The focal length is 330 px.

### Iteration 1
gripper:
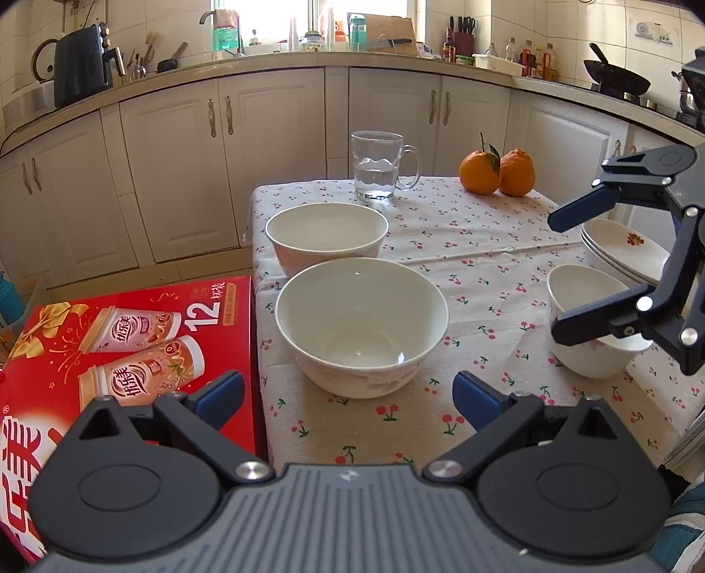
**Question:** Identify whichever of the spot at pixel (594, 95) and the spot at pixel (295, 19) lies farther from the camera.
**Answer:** the spot at pixel (295, 19)


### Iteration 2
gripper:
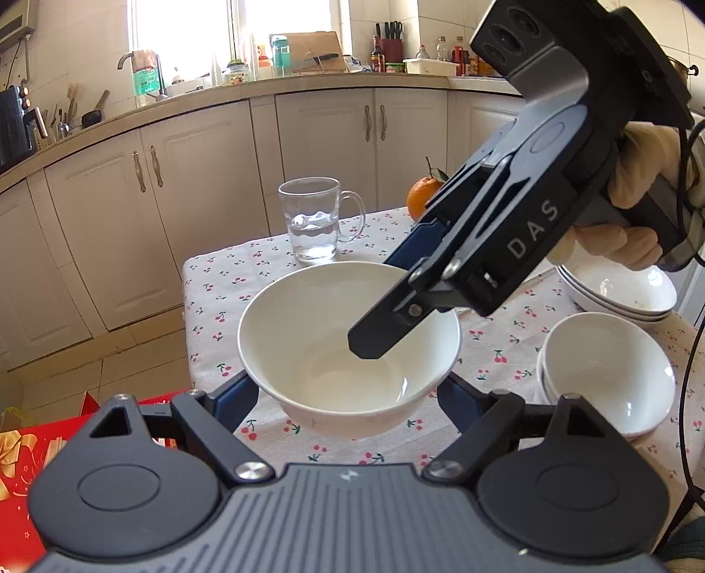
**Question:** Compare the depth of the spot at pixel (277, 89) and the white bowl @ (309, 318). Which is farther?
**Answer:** the spot at pixel (277, 89)

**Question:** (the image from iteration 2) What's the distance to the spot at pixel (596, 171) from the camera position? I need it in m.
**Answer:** 0.070 m

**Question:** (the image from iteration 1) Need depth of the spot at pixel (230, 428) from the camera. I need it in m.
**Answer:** 0.214 m

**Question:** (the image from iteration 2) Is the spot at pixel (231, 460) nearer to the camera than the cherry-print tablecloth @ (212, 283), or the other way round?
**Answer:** the spot at pixel (231, 460)

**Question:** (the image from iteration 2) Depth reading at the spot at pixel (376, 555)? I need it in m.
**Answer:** 0.037 m

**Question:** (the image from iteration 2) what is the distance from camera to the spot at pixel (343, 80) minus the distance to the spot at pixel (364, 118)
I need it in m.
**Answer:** -0.152 m

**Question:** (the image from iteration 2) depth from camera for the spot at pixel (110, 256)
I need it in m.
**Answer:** 0.930 m

